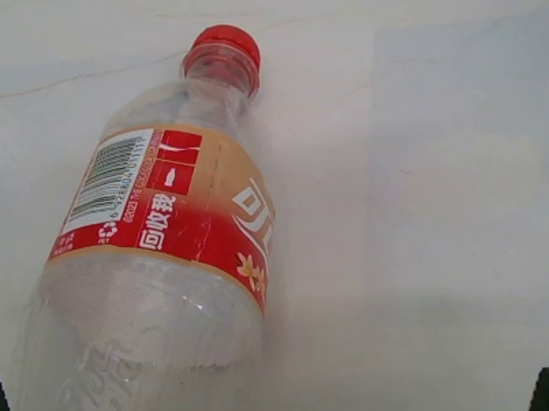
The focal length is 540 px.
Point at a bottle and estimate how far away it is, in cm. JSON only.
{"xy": [142, 336], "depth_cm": 12.1}
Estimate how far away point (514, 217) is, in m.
0.187
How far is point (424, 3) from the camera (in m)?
0.277
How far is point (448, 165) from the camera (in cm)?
20.6
